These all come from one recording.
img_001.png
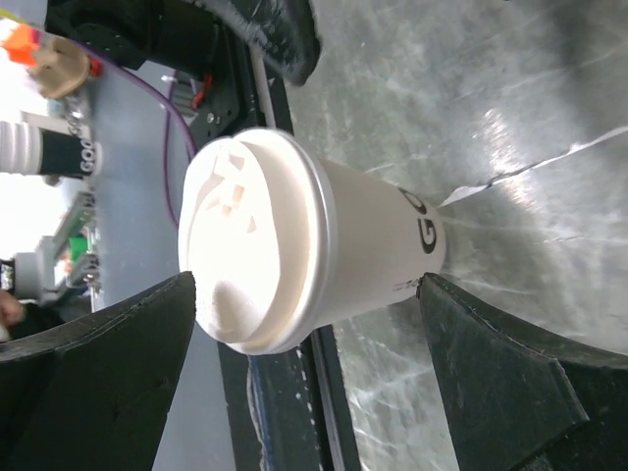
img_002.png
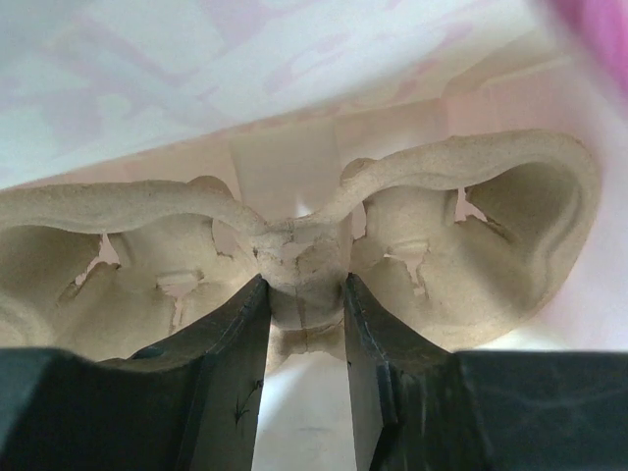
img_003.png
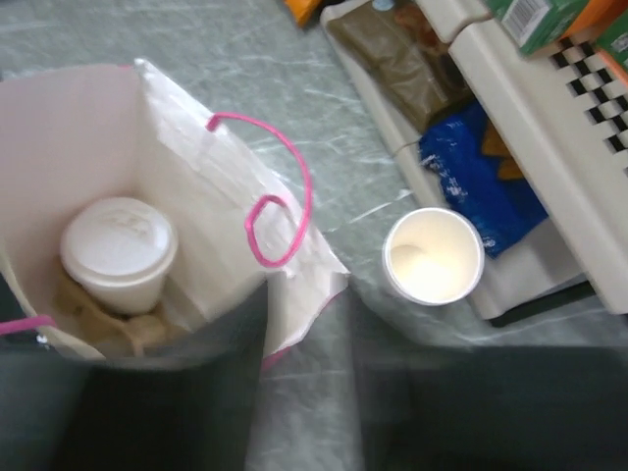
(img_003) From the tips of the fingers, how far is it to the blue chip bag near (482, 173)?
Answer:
Looks like 13.9 inches.
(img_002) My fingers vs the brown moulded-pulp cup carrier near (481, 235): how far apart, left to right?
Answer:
About 2.7 inches to the right, I think.
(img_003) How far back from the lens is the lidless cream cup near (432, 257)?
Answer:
Maybe 14.1 inches.
